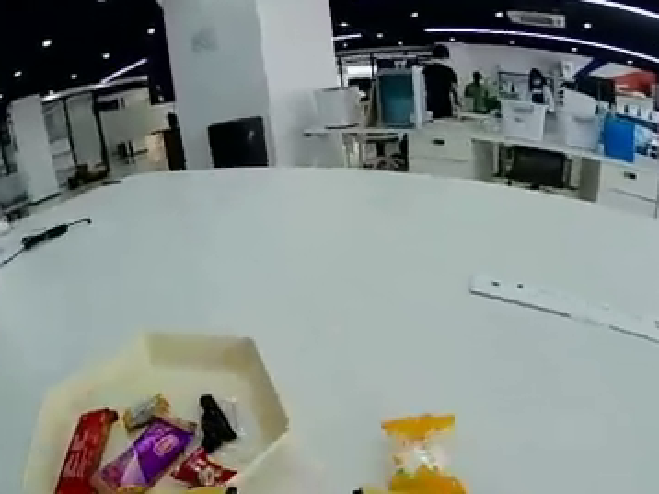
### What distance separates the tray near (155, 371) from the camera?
312 mm

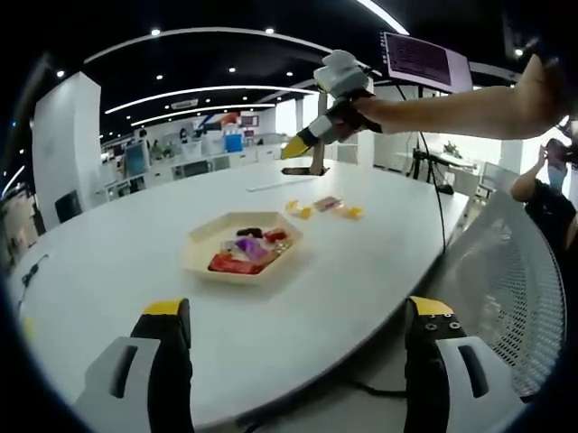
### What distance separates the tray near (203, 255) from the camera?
300 mm

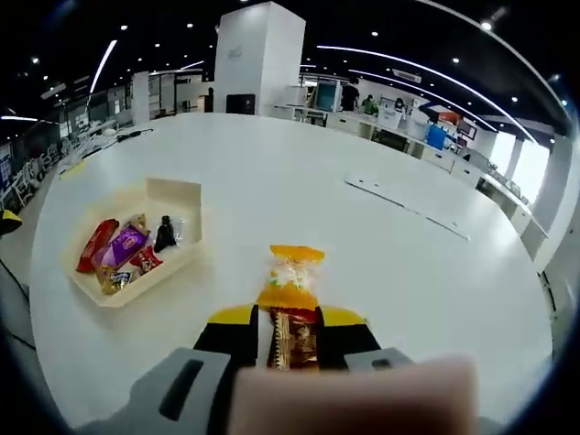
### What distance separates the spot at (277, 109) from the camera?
2607 mm

